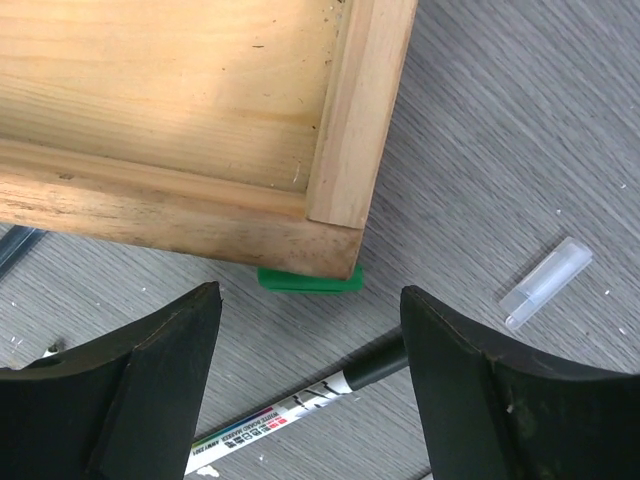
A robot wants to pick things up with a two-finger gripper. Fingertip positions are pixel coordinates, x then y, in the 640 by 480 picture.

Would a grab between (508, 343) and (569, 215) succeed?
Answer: No

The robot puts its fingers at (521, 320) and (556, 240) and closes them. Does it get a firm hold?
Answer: No

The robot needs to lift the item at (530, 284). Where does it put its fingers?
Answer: [[510, 253], [565, 307]]

